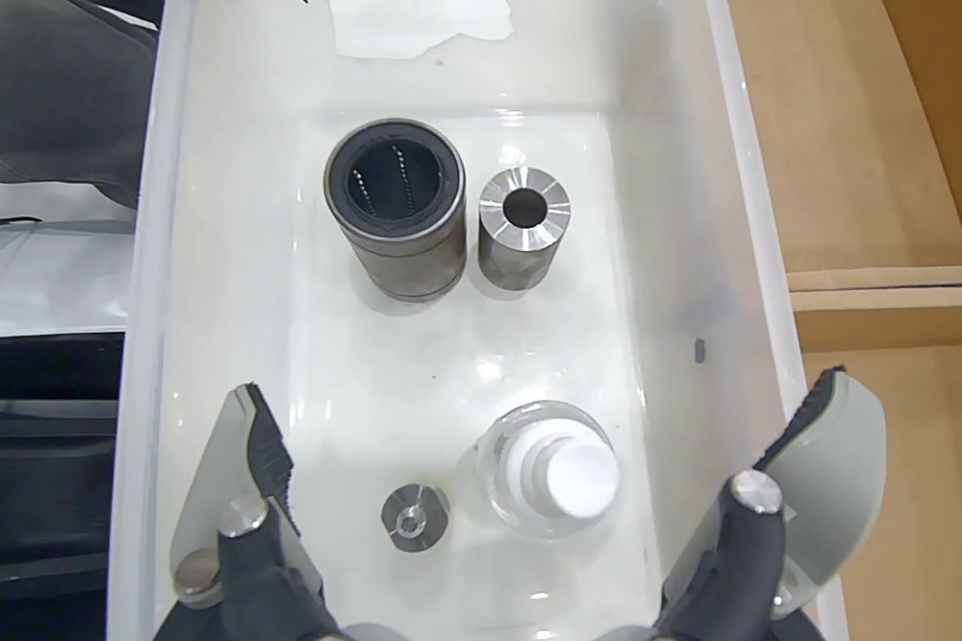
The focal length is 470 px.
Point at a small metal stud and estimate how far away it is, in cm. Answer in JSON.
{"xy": [414, 517], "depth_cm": 16.7}
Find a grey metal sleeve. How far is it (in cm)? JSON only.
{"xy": [523, 229], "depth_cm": 19.1}
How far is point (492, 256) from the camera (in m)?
0.205
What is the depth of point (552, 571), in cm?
21.5
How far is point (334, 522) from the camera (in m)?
0.211
